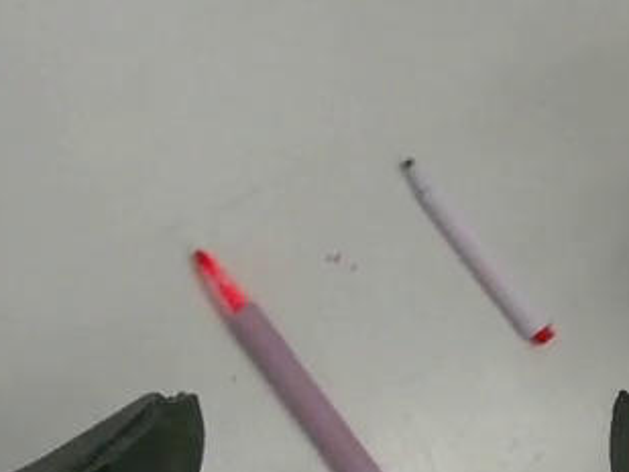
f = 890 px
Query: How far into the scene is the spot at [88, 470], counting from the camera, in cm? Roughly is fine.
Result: Approximately 10 cm.
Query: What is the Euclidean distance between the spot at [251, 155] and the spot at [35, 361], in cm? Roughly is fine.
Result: Approximately 10 cm.
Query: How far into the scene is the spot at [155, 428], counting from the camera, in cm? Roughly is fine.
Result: Approximately 13 cm.
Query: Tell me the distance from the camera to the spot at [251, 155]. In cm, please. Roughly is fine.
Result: Approximately 33 cm.
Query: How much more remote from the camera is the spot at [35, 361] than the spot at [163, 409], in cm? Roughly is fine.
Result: Approximately 16 cm.
